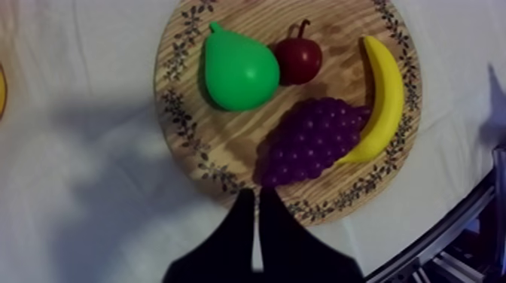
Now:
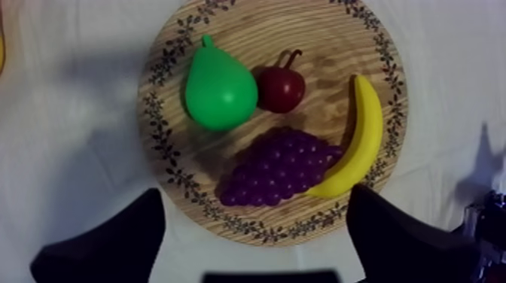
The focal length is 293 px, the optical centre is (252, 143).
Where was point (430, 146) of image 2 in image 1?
[446, 94]
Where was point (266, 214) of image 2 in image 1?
[309, 192]
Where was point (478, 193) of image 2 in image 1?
[501, 134]
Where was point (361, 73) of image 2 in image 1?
[368, 34]
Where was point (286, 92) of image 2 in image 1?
[305, 60]
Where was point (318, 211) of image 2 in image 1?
[359, 177]
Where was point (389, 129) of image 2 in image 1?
[406, 84]
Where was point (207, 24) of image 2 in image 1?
[212, 12]
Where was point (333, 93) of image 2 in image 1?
[346, 58]
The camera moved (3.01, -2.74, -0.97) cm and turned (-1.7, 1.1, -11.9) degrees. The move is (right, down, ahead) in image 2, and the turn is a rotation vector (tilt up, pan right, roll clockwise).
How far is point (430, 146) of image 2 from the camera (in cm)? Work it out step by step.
In image 1: (446, 94)
Lens distortion: too large to triangulate
Depth by eye ≈ 37.8 cm
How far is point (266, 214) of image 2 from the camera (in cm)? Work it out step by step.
In image 1: (309, 192)
Lens distortion: small
Without the rotation = (309, 192) rotated by (1.7, -1.1, 11.9) degrees = (293, 193)
Parallax in x = 293 − 266 = 27 px
Pixels from centre = 293 − 252 = 41 px
Depth = (focal length × move right − pixels from centre × move ahead) / parallax = (293 × 3.01 − 41 × (-0.97)) / 27 = (881.93 − (-39.77)) / 27 = 921.7 / 27 = 34.1 cm
